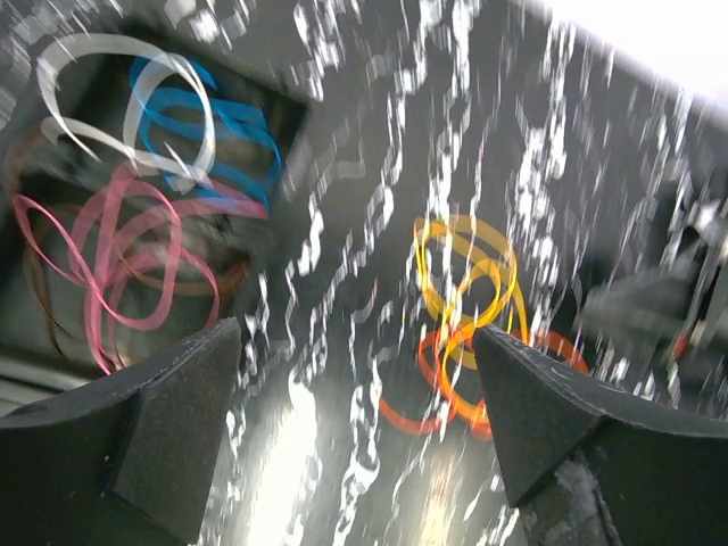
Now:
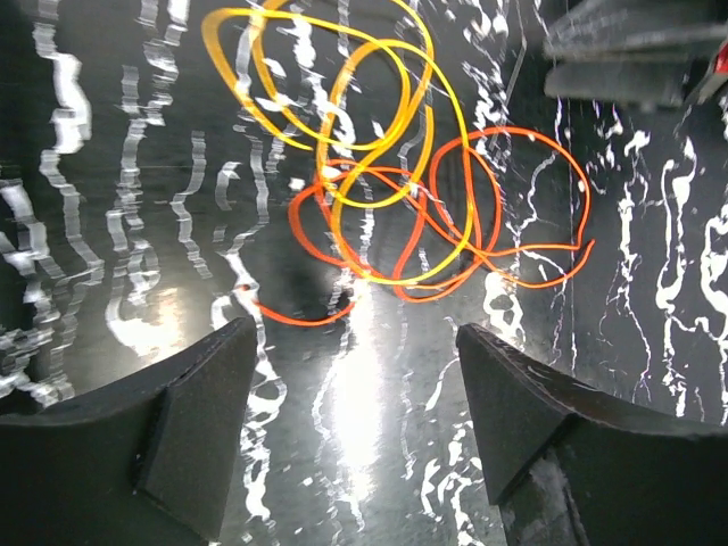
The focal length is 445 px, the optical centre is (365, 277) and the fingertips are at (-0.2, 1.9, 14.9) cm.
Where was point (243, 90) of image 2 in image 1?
[409, 264]
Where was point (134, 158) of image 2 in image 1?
[335, 287]
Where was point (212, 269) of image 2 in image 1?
[359, 368]
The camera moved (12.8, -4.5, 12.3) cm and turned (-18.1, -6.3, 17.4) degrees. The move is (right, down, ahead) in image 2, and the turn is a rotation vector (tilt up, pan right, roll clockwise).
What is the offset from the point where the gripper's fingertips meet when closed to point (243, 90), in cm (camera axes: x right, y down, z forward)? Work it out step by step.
Same point in image 1: (409, 264)
Lens distortion: small
Without the rotation = (409, 264) rotated by (18.1, 6.3, -17.4) degrees = (434, 96)
Disparity in x = 434 - 243 = 191 px
Pixels from centre = 434 - 365 = 69 px
Depth = (focal length * move right - pixels from centre * move ahead) / disparity = (445 * 12.8 - 69 * 12.3) / 191 = (5696 - 848.7) / 191 = 4847.3 / 191 = 25.4 cm
Right of the camera = (x - centre x) * depth / focal length = (243 - 365) * 25.4 / 445 = -7.0 cm
Down from the camera = (y - centre y) * depth / focal length = (90 - 277) * 25.4 / 445 = -10.7 cm
Offset = (right, down, depth) - fingertips = (-7.0, -10.7, 25.4) - (-0.2, 1.9, 14.9) = (-6.8, -12.6, 10.5) cm
Between the fingers? no
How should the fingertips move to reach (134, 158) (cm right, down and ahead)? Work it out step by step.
Same point in image 1: (335, 287)
Lens distortion: small
Without the rotation = (335, 287) rotated by (18.1, 6.3, -17.4) degrees = (366, 146)
Disparity in x = 366 - 134 = 232 px
Pixels from centre = 366 - 365 = 1 px
Depth = (focal length * move right - pixels from centre * move ahead) / disparity = (445 * 12.8 - 1 * 12.3) / 232 = (5696 - 12.3) / 232 = 5683.7 / 232 = 24.5 cm
Right of the camera ~ -12.9 cm
Down from the camera ~ -6.6 cm
Offset = (right, down, depth) - fingertips = (-12.9, -6.6, 24.5) - (-0.2, 1.9, 14.9) = (-12.7, -8.5, 9.6) cm
Between the fingers? no
